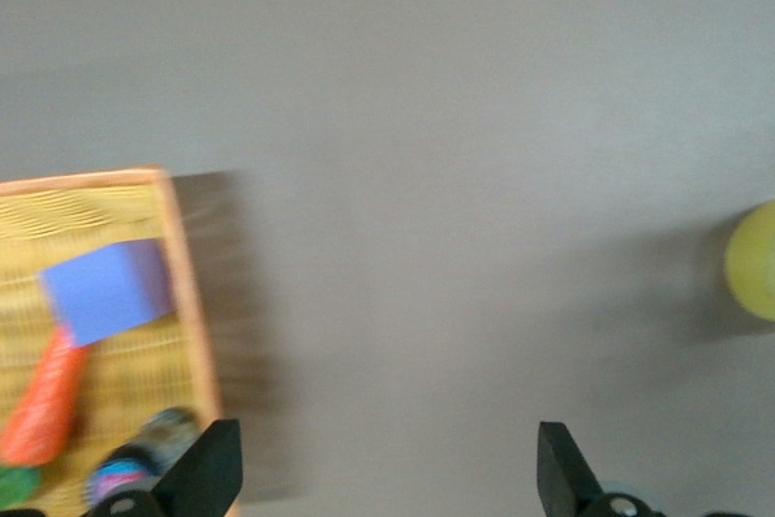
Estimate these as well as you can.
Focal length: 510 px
left-right and up-down from the tool axis to the tape = Right: 27.7 cm; up: 5.2 cm.
side shift to align with the basket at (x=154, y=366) = Left: 21.2 cm.
the tape depth along approach from fingertips = 23.6 cm.
remaining stroke from the gripper tips to the basket = 25.0 cm.
